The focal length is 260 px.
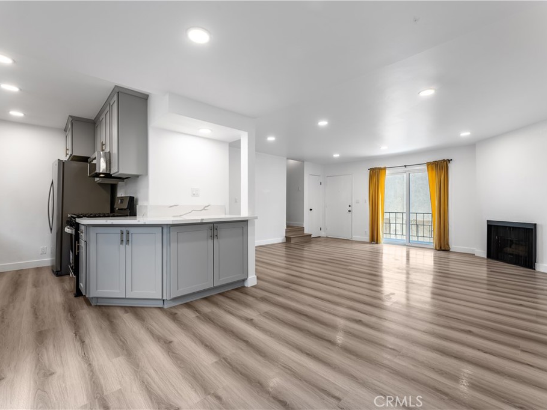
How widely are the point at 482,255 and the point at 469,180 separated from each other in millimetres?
1783

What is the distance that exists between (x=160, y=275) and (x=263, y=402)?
70.4 inches

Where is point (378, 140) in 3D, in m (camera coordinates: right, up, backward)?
(2.31, 1.43, -5.80)

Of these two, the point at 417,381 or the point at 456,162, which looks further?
the point at 456,162

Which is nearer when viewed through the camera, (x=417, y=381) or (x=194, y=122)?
(x=417, y=381)

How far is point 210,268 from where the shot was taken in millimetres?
3159

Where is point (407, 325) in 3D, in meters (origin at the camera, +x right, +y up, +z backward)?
(1.26, -1.14, -2.50)

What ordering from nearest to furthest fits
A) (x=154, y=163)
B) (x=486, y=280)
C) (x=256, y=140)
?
(x=154, y=163) → (x=486, y=280) → (x=256, y=140)

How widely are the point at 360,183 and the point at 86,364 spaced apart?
8024 mm

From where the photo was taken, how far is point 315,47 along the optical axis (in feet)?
6.81

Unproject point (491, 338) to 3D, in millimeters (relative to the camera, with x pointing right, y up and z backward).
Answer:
(1862, -1143, -2295)

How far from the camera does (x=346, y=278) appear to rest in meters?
4.10

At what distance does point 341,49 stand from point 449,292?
3278 mm

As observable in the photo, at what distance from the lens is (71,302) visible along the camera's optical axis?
291cm

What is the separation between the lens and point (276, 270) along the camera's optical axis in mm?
4498

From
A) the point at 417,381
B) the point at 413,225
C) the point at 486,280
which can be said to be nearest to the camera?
the point at 417,381

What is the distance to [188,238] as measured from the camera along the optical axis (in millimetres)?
2949

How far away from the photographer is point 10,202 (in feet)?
13.9

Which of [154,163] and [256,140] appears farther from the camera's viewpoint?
[256,140]

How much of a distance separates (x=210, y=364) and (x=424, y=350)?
165cm

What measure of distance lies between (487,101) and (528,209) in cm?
261

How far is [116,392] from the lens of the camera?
152 centimetres

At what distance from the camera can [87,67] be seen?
229 cm
